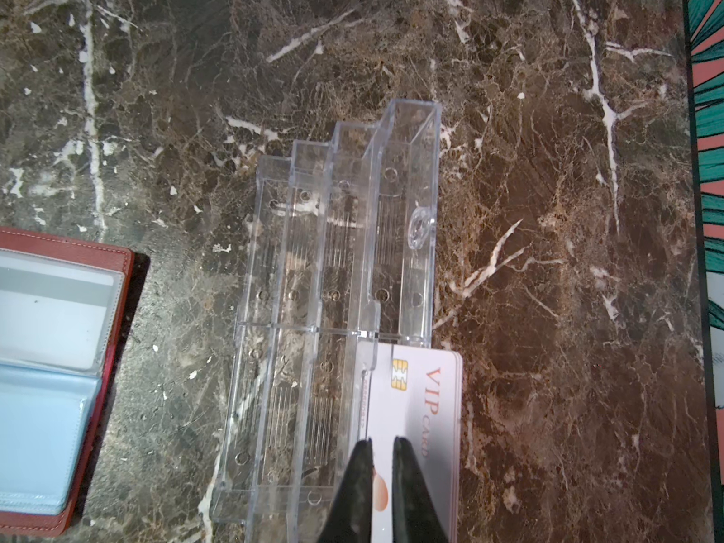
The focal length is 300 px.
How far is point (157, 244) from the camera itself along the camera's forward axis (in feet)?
0.707

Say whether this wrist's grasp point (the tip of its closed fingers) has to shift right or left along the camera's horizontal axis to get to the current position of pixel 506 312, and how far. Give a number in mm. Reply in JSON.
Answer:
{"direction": "right", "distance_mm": 106}

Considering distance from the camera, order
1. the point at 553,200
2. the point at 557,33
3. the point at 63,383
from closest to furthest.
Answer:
the point at 63,383 → the point at 553,200 → the point at 557,33

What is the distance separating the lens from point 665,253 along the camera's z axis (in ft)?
0.810

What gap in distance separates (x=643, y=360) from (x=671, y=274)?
76 millimetres

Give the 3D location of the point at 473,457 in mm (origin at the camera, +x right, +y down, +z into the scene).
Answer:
(80, 124, 209)

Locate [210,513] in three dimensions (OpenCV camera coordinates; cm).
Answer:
(-9.4, 14.1, 19.2)

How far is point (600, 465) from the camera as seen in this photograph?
0.703 feet

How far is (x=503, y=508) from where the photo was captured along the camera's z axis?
0.672ft

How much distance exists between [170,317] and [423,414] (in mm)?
179

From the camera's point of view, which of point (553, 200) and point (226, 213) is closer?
point (226, 213)

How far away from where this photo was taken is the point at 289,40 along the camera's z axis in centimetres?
24.9

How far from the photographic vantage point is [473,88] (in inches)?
10.08

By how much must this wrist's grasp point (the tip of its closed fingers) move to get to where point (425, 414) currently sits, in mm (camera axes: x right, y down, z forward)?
(18, -2, 20)

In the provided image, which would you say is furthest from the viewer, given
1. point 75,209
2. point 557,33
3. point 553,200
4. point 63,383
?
point 557,33

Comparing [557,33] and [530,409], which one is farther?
[557,33]

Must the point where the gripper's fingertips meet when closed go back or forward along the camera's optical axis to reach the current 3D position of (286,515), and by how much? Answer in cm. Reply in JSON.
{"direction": "forward", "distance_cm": 10.1}

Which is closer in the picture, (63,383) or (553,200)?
(63,383)

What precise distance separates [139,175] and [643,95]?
16.88 inches

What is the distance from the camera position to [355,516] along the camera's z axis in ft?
0.208

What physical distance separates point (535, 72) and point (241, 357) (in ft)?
1.067

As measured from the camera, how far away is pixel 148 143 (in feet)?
0.743

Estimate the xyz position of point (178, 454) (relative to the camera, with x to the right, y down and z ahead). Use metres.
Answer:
(-0.115, 0.108, 0.196)

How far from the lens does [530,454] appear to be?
212 millimetres

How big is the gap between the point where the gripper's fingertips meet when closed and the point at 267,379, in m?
0.132

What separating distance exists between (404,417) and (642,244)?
0.880ft

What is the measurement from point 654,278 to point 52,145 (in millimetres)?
466
